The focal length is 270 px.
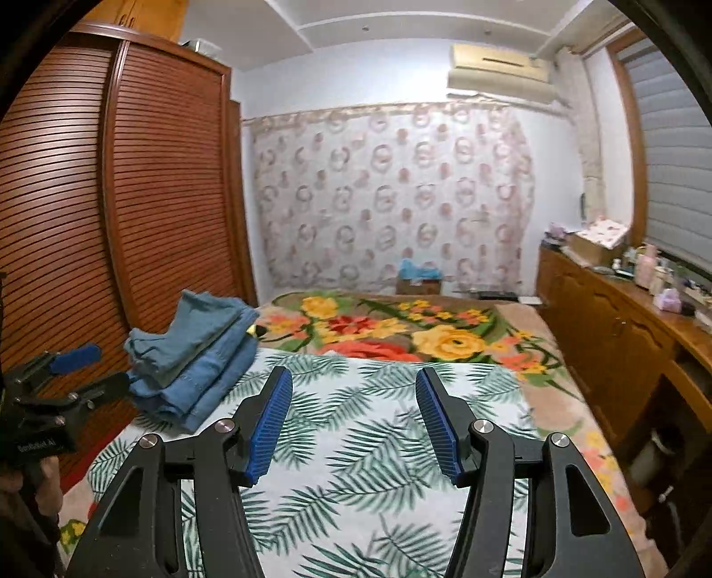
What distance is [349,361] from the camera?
21.70 inches

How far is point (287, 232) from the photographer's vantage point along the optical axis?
2.201 meters

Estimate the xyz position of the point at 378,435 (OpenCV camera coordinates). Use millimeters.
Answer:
(34, 188, 372)

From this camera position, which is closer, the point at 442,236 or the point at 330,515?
the point at 330,515

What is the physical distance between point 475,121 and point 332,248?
1.498 meters

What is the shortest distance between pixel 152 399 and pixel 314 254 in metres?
1.936

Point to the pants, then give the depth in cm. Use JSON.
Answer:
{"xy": [195, 355], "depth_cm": 43.4}

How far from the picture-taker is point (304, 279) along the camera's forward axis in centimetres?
231.4

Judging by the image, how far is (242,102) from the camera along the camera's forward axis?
186.4 cm

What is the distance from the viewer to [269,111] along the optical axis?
1.847 meters

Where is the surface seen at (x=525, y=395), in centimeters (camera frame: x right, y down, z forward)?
(51.0, 27.1, 69.2)

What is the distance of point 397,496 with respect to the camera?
27.3 cm

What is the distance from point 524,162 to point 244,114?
2.341m

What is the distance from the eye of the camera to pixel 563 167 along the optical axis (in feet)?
4.873

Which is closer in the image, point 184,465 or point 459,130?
point 184,465

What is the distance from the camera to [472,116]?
60.69 inches

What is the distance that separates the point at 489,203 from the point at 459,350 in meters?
1.324

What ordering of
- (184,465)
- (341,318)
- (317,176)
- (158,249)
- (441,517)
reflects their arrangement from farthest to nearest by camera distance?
(317,176) → (341,318) → (158,249) → (441,517) → (184,465)
